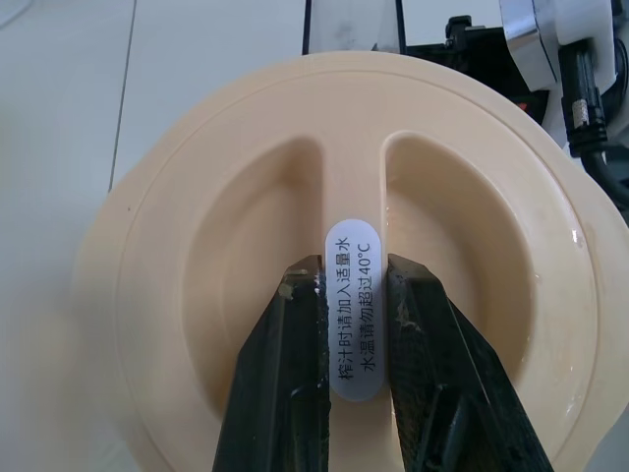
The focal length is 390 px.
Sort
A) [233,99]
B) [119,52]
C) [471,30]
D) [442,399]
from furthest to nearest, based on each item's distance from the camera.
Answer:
[119,52] > [471,30] > [233,99] > [442,399]

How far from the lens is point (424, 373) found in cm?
6.5

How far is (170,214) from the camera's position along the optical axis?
10.1 cm

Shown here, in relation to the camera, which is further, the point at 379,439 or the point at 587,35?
the point at 587,35

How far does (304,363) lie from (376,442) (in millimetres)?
37

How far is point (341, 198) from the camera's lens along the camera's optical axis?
9.8 centimetres

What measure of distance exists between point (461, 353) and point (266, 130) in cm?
7.4

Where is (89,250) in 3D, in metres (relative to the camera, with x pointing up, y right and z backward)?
(-0.003, -0.057, -0.100)

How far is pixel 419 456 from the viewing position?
0.067m

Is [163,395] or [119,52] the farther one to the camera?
[119,52]

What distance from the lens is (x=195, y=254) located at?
0.102 meters

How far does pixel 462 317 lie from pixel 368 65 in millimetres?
75

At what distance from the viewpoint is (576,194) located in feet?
0.327

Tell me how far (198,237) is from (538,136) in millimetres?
95

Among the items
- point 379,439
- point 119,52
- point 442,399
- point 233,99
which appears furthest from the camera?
point 119,52

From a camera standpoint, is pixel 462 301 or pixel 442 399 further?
pixel 462 301

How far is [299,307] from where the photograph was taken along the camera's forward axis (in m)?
0.072

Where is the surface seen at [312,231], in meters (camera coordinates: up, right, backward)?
(0.002, 0.000, -0.112)

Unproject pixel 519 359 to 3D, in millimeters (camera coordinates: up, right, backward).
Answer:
(-29, 49, -90)

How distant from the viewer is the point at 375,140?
0.339 feet

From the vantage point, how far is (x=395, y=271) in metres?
0.087
